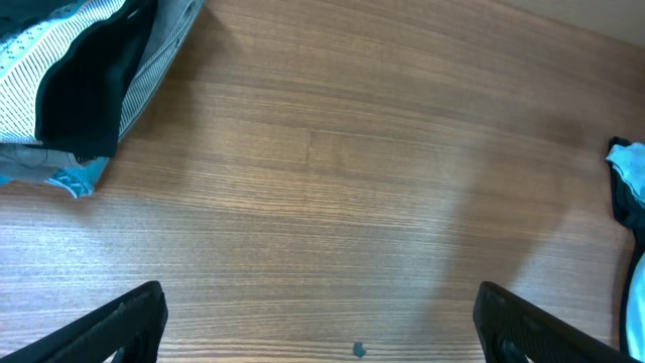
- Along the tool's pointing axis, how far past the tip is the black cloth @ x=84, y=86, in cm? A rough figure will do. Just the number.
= 14
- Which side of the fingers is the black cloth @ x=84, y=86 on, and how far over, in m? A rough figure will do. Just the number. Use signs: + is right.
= -0.15
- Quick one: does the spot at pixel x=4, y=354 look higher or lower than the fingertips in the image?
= lower
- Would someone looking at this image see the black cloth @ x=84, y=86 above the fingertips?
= yes
